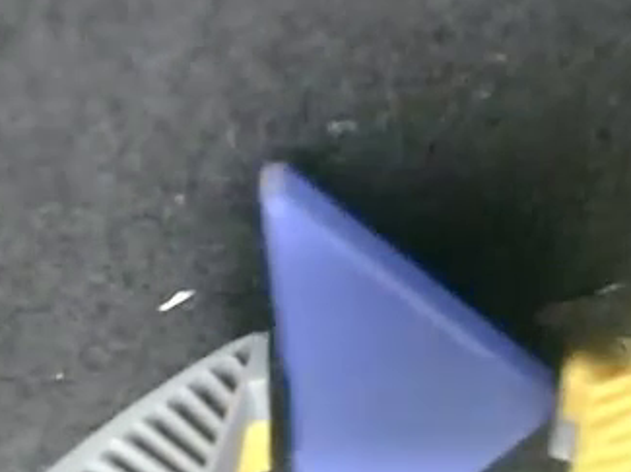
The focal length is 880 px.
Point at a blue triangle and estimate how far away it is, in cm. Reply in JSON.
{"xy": [375, 389], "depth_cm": 10.6}
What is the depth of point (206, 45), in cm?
8.8
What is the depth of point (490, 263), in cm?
10.2
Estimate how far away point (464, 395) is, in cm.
10.8
